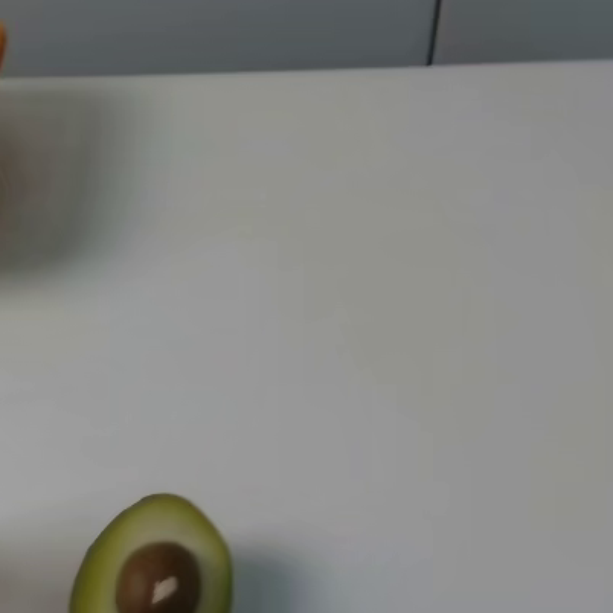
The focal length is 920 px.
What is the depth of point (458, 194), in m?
0.582
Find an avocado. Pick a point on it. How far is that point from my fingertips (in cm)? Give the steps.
Where the fingertips would meet: pixel (270, 504), depth: about 12.0 cm
Avocado: pixel (154, 571), depth: about 36.6 cm
Ahead = object depth - fingertip depth = 36.6 - 12.0 = 24.6 cm
Right of the fingertips: about -3.6 cm
Down from the fingertips: about 8.9 cm
Distance = sqrt(ahead^2 + right^2 + down^2) = sqrt(24.6^2 + (-3.6)^2 + 8.9^2) = 26.4 cm
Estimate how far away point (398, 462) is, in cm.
45.1
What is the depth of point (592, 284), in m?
0.528
